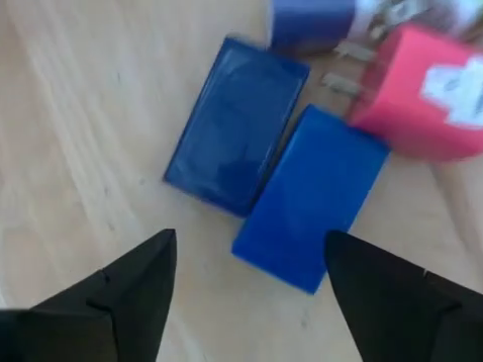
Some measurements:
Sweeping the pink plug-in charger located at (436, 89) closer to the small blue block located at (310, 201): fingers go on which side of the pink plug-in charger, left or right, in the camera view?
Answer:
right
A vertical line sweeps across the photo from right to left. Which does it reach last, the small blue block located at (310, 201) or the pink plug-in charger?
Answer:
the small blue block
